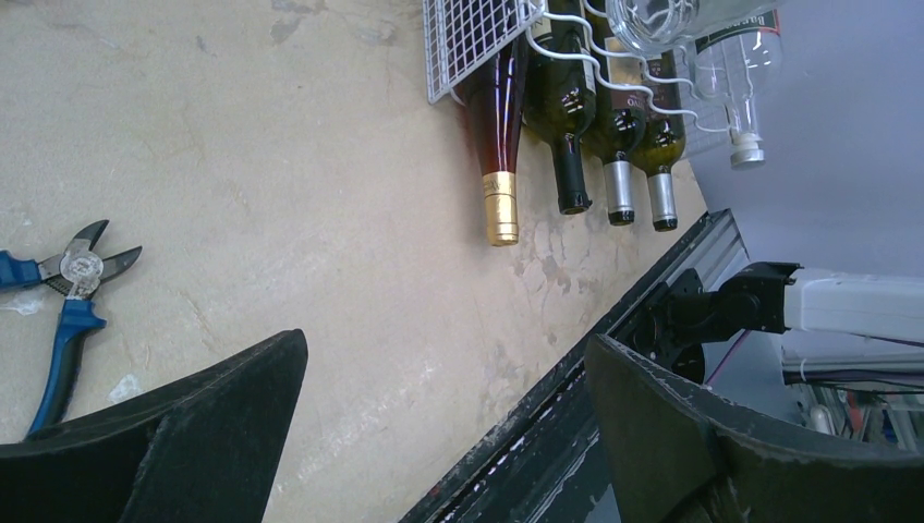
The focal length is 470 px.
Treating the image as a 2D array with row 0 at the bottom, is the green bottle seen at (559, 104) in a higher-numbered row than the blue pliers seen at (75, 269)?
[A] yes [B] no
A
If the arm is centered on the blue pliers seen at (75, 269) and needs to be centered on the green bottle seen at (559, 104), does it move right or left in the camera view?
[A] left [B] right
B
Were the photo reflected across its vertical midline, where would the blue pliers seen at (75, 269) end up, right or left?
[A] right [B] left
A
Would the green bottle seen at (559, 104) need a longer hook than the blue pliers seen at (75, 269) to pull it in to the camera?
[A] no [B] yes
B
